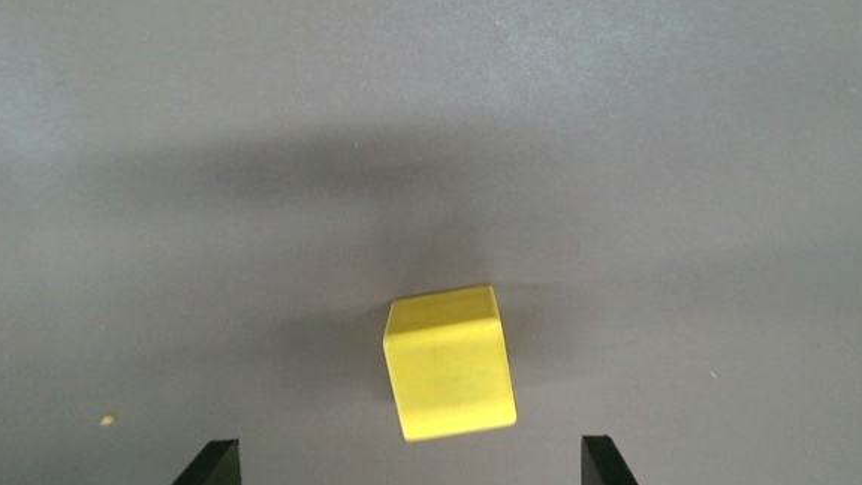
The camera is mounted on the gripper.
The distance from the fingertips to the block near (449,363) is 0.083 m.
